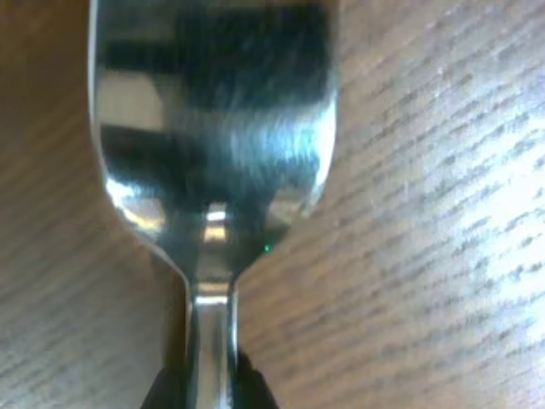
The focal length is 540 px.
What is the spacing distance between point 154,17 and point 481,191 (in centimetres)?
5.5

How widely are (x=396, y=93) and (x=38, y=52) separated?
0.161 ft

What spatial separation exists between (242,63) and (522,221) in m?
0.05

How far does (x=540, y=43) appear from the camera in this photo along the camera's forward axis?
77mm

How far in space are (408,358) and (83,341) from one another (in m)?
0.06

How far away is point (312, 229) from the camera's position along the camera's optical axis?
0.278ft

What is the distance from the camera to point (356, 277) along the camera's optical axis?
0.09 meters

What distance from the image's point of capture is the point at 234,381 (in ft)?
0.28

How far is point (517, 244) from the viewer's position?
9.1cm

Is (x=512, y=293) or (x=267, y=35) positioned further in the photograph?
(x=512, y=293)

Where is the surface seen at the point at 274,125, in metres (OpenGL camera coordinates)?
(0.000, 0.010, -0.068)

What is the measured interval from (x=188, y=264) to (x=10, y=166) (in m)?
0.03

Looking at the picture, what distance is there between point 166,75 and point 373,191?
0.04 meters

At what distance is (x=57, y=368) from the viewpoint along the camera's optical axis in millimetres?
91

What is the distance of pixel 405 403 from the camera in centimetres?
10.4

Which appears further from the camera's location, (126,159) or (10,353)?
(10,353)

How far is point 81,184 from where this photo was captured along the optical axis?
0.08 metres

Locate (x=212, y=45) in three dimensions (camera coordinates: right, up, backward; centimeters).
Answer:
(-0.7, 1.9, -6.4)

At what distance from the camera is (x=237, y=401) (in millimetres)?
79

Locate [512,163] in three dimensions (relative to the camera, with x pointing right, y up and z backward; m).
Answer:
(0.035, 0.006, -0.084)
